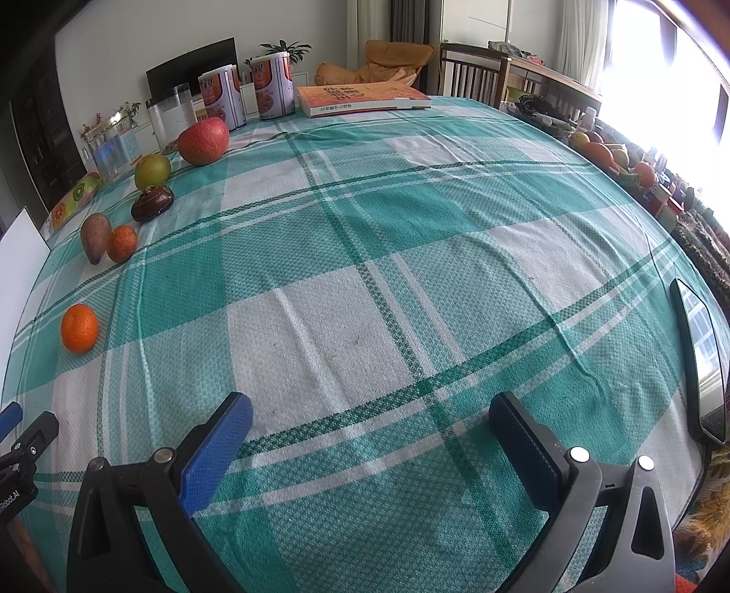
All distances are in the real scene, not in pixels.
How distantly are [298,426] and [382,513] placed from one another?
0.157 feet

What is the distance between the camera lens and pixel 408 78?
125.3 centimetres

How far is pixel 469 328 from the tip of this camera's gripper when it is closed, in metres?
0.056

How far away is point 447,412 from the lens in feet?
0.353

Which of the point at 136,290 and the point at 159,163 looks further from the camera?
the point at 159,163

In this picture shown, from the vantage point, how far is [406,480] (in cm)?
9.2

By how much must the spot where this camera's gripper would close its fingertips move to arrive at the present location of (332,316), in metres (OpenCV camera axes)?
(-0.019, -0.035, 0.007)

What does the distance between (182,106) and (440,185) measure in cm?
44.0

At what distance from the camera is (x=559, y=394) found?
0.108 m

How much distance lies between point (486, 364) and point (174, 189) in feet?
1.109

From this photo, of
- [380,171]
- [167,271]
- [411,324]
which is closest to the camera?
[411,324]

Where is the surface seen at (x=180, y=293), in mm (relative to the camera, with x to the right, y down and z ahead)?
(-118, -13, 147)

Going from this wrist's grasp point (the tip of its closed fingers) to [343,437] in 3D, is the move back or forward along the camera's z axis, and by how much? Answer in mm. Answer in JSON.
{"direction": "back", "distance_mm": 27}

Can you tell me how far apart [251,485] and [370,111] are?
466 mm

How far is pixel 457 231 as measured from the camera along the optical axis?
17.3 centimetres

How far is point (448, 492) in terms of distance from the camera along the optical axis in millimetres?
88

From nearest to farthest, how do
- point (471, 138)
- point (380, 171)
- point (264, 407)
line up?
point (264, 407) → point (380, 171) → point (471, 138)

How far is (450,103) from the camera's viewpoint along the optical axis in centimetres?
41.8

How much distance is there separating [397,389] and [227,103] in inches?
18.51

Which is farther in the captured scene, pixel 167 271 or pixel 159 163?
pixel 159 163

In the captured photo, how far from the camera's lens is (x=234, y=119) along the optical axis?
1.096 ft

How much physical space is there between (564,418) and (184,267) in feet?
0.782

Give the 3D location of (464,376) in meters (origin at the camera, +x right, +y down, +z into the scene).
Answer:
(0.042, 0.027, 0.117)

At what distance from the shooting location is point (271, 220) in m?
0.184

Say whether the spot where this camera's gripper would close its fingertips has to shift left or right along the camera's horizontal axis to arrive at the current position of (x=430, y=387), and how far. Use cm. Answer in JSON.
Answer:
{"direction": "right", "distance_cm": 2.5}

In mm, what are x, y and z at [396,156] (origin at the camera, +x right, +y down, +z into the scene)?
(27, -152, 241)

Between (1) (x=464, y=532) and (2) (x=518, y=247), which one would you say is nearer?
(1) (x=464, y=532)
